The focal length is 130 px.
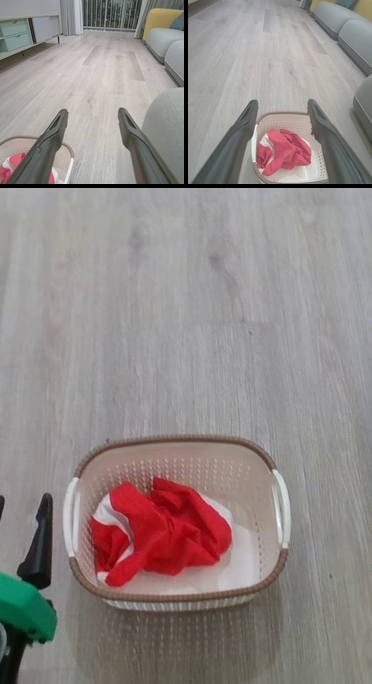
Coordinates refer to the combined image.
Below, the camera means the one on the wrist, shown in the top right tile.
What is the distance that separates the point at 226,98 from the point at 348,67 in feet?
3.88

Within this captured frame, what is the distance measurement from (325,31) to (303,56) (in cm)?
121.1

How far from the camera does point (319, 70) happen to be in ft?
3.54

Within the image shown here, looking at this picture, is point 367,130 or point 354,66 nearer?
point 367,130

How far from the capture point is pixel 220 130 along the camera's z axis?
55.1cm

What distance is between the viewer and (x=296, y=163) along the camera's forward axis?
1.496 ft

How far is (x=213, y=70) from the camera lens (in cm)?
80.9

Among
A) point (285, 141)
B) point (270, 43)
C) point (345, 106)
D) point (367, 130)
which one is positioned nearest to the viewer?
point (285, 141)

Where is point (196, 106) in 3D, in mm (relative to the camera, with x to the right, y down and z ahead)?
(-403, 70, 611)

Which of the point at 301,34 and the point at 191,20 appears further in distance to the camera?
the point at 301,34

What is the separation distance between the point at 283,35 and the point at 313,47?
39.3 centimetres

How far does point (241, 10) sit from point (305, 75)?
1692mm

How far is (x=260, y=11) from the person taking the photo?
6.905 ft

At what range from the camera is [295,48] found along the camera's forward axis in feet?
4.34

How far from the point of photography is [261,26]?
1577 mm

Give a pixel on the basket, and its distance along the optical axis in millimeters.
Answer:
[287, 123], 528 millimeters

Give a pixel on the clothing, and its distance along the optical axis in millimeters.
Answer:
(283, 150), 446 millimeters

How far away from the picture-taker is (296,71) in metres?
1.00

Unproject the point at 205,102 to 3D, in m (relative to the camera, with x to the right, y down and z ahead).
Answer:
(-0.375, 0.050, 0.639)
